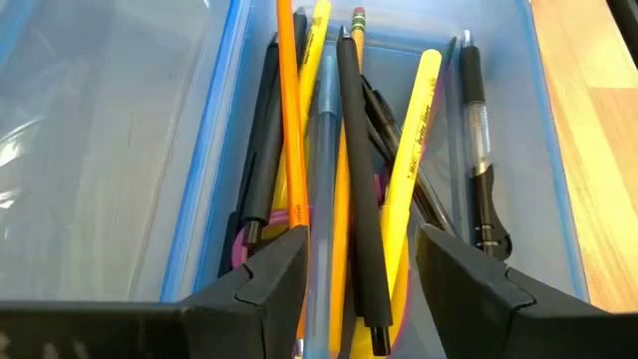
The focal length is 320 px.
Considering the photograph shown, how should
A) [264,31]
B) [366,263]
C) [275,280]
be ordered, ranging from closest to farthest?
[275,280]
[366,263]
[264,31]

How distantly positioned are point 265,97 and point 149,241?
82 mm

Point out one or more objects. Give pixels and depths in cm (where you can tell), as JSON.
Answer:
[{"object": "clear-barrelled pen", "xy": [476, 131]}, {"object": "yellow pencil", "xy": [414, 131], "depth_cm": 14.2}, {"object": "black pen", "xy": [353, 171], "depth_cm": 13.3}, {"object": "purple-handled scissors", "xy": [239, 254]}, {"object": "orange pencil", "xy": [290, 120], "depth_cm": 13.6}]

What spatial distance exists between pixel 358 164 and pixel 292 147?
2.8 cm

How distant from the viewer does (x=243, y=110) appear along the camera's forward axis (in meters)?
0.162

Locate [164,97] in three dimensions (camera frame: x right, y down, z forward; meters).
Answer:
(-0.079, -0.043, 0.162)

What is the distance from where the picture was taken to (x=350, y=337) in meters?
0.119

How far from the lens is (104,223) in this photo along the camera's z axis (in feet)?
0.451

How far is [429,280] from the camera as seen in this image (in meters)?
0.092

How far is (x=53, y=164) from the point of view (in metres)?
0.144

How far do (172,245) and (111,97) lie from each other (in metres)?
0.084

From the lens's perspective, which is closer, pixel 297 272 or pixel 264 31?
pixel 297 272

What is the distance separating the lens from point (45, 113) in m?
0.152

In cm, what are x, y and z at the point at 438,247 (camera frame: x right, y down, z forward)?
(3.1, 1.7, 8.5)

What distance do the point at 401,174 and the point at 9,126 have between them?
0.588 feet

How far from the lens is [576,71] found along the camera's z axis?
8.27 inches

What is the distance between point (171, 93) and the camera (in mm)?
164

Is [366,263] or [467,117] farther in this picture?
[467,117]
